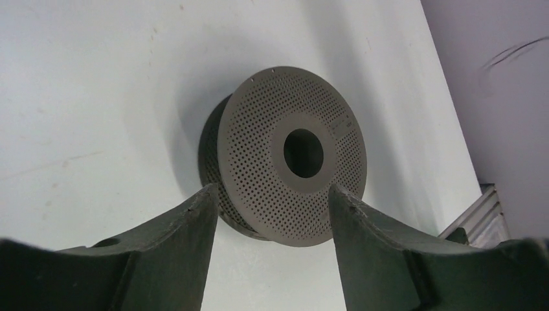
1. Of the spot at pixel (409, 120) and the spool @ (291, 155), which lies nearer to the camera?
Going with the spool @ (291, 155).
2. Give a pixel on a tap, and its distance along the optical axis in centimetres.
There isn't a tap in this view.
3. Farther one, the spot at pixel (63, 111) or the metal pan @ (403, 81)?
There isn't a metal pan in this view.
